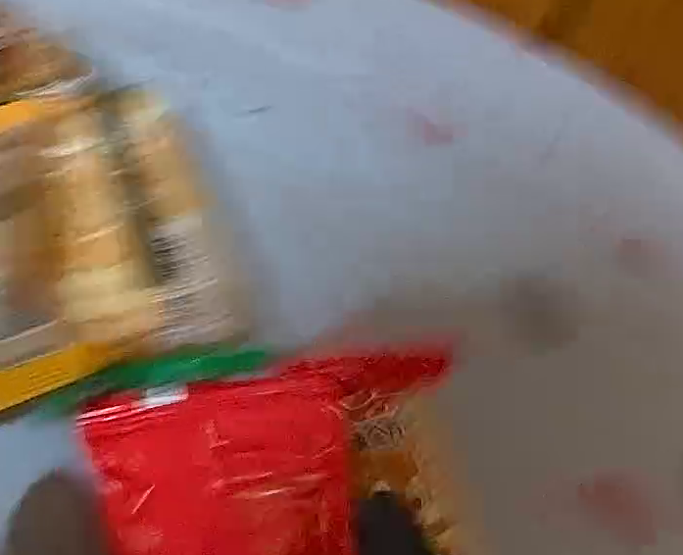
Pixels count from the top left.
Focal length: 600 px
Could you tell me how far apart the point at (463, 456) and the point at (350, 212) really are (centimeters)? Around 8.2 centimeters.
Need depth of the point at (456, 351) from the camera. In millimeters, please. Around 177 millimeters.
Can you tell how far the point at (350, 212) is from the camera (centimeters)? Around 19.2 centimeters.
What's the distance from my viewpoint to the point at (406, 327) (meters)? Around 0.175 meters.
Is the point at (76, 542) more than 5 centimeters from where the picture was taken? Yes.
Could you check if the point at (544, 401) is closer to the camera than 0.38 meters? Yes.
